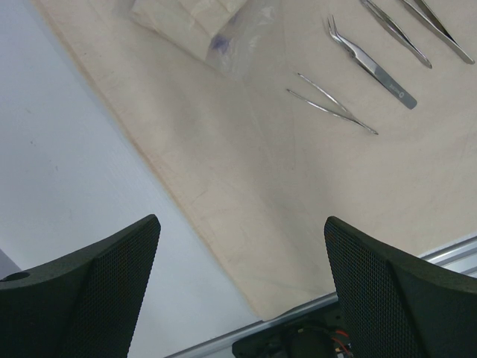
Input: gripper has to go right for the tweezers at (350,117)?
A) No B) Yes
Output: B) Yes
Input: The cloth at (257,165) sits on which side of the fingers, left or right?
A) right B) left
Output: A) right
